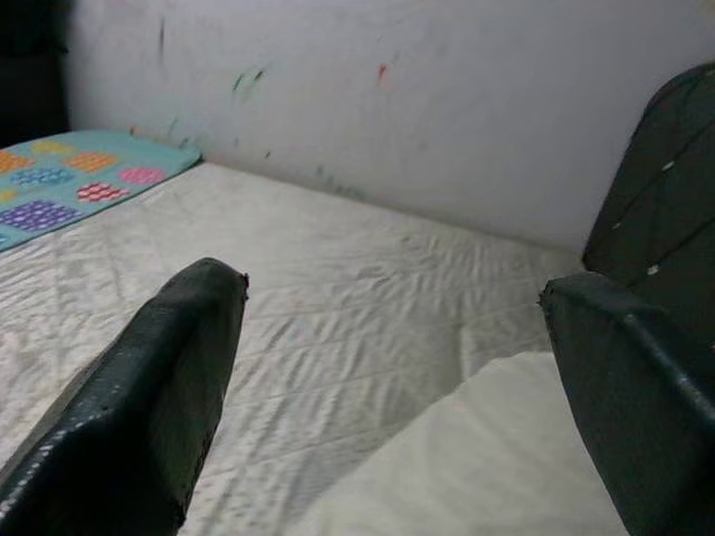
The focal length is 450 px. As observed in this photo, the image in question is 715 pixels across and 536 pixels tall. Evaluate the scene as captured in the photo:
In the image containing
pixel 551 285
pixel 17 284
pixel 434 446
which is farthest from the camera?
pixel 17 284

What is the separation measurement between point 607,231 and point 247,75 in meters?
1.078

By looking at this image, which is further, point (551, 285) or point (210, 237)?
point (210, 237)

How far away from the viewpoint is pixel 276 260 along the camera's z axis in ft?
3.213

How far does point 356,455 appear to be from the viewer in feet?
1.908

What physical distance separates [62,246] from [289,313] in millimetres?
480

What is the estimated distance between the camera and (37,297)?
0.748 meters

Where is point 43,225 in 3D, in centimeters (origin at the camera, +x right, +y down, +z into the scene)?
(-65.6, -8.0, 95.4)

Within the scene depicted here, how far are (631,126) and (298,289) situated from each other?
901 millimetres

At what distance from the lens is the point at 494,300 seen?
38.57 inches

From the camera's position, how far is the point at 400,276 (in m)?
1.009

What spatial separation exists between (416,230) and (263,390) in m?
0.720

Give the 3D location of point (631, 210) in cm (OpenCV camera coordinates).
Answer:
(60.2, -11.6, 100.9)

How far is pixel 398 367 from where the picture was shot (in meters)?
0.744

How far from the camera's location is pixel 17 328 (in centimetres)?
67.8

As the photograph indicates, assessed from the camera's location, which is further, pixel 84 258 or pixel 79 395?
pixel 84 258

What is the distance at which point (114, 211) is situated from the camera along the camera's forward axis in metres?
1.060
